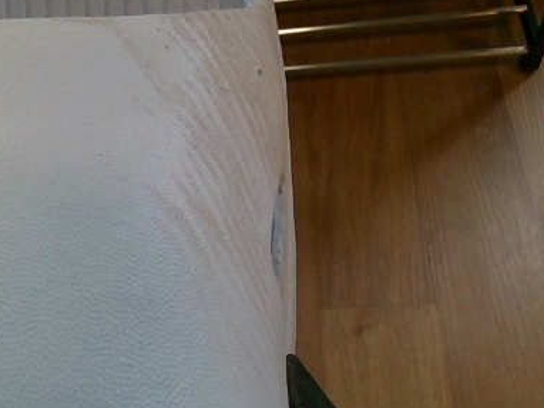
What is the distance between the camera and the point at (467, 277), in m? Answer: Approx. 0.520 metres.
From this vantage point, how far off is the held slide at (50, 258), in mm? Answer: Approx. 63 millimetres.
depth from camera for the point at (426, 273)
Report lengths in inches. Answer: Approx. 20.6 inches.
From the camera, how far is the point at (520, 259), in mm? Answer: Approx. 527 millimetres.
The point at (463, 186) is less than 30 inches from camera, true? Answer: Yes.
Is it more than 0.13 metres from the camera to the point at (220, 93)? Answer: No.
